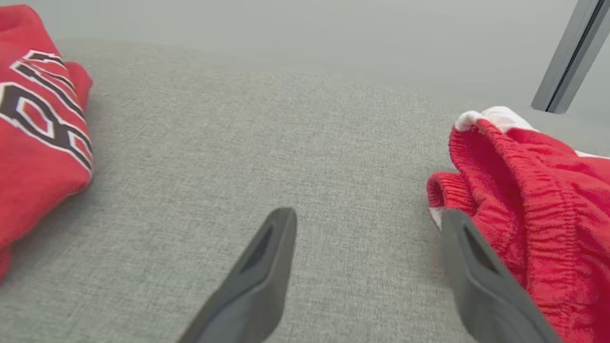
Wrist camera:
* **the spot at pixel 441,291 depth:** 16.3 centimetres
* **front-most of the spot at pixel 596,291, the spot at pixel 251,273:** The spot at pixel 251,273
* **the spot at pixel 136,202 depth (from camera):** 20.9 centimetres
* **foreground pick, the spot at pixel 131,120 vs the spot at pixel 230,226:** The spot at pixel 230,226
* **the spot at pixel 305,188 distance from viewpoint:** 21.8 centimetres
* **straight-line distance the spot at pixel 441,291 to the spot at pixel 230,226:** 10.5 centimetres
* **range the spot at pixel 131,120 to the spot at pixel 251,273:** 21.8 centimetres
